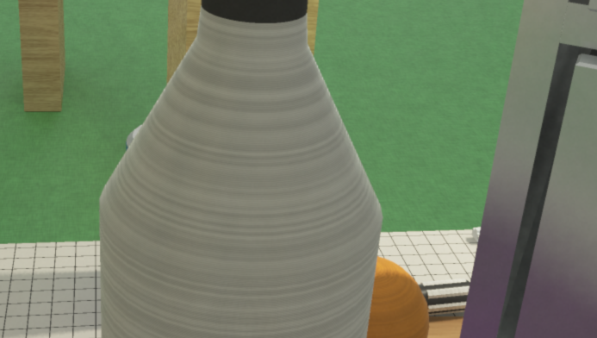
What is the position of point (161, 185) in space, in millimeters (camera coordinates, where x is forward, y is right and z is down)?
(256, -38, 5)

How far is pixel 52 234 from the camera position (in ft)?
7.245

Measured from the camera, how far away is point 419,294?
55.5 centimetres

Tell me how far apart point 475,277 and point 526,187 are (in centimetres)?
4.4

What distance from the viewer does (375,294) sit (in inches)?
21.08

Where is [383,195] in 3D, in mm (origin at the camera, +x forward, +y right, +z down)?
(2532, 234, 72)

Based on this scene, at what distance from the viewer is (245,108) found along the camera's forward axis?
0.250m

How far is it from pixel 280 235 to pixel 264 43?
52 mm

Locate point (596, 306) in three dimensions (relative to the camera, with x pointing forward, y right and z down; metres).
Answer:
(0.334, 0.108, 0.050)

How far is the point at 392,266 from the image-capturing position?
55.9 cm

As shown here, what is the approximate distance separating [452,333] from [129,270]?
0.410 meters

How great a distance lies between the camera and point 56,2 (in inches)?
106.70

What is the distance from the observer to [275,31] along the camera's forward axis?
0.819 feet

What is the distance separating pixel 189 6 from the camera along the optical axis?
2057mm

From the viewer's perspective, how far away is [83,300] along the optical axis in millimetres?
633
